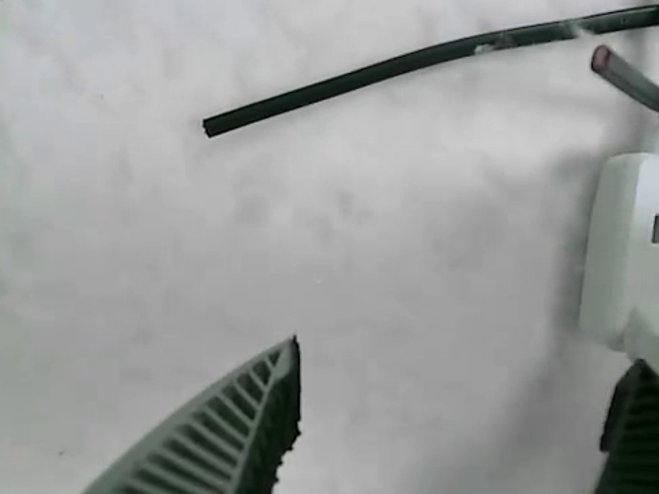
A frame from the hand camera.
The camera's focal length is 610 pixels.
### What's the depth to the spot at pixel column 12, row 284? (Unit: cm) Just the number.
17.6

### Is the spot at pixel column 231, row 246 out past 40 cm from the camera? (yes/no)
No

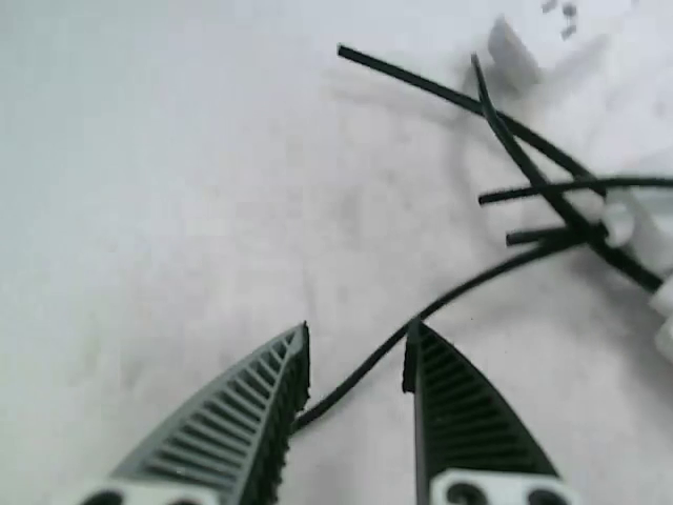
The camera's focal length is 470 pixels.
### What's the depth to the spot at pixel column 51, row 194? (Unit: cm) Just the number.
26.0

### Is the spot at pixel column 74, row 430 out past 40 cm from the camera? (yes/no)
No

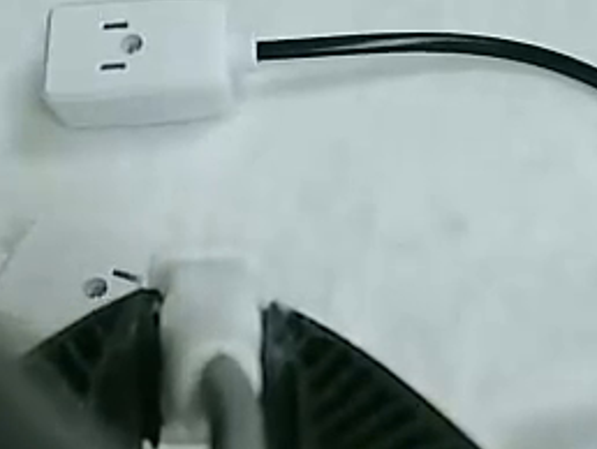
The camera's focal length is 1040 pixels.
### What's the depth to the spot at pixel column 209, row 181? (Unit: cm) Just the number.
27.4

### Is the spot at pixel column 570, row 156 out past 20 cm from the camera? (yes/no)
Yes

